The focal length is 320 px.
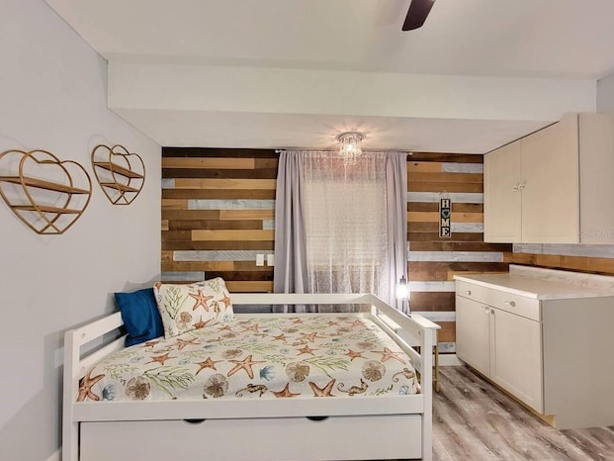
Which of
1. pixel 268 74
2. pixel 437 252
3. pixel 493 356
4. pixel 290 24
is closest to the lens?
pixel 290 24

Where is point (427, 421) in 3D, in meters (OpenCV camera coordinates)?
(0.69, 1.09, 1.83)

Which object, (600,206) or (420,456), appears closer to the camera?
(420,456)

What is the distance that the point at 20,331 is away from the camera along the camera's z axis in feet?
4.77

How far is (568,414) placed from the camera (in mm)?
2182

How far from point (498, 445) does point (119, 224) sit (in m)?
2.91

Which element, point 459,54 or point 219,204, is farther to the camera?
point 219,204

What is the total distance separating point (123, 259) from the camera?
2354mm

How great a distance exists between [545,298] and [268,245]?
2.23 m

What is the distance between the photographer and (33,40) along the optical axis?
1.53 m

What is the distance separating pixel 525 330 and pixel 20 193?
10.3 ft

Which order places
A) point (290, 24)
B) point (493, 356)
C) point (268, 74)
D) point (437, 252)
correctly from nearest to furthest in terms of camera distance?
point (290, 24) → point (268, 74) → point (493, 356) → point (437, 252)

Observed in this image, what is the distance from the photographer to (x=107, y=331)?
200 cm

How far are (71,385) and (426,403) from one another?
75.9 inches

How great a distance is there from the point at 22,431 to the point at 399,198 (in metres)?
3.07

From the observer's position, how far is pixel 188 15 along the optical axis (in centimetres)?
166

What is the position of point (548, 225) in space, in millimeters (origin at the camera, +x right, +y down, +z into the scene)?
(1894, -42, 2553)

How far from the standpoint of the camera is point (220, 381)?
69.7 inches

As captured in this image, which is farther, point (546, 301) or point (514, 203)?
point (514, 203)

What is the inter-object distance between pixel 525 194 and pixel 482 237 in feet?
2.19

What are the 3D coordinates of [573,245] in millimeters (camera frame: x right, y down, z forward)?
(2209, 128, 2692)

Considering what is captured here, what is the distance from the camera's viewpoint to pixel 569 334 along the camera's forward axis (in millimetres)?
2215

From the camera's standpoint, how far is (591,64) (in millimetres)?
2145
